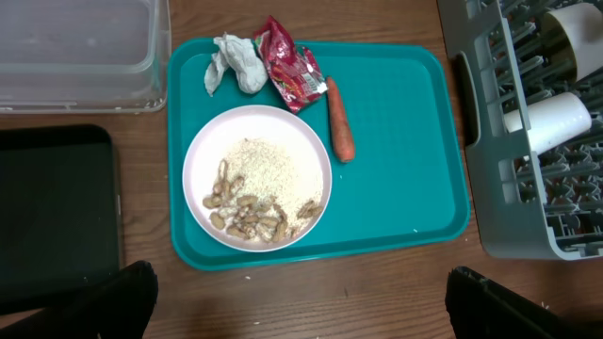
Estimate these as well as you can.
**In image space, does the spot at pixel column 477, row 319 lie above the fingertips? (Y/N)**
N.

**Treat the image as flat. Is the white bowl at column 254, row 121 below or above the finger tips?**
In the image, the white bowl at column 254, row 121 is above the finger tips.

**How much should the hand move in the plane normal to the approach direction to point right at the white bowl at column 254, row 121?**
It's 6.3 cm left and 4.9 cm down.

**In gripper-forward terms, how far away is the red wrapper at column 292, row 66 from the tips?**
The red wrapper at column 292, row 66: 37.6 cm.

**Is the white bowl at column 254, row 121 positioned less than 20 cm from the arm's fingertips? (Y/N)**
N.

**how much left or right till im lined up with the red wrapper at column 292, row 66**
Estimate: 1.4 cm left.

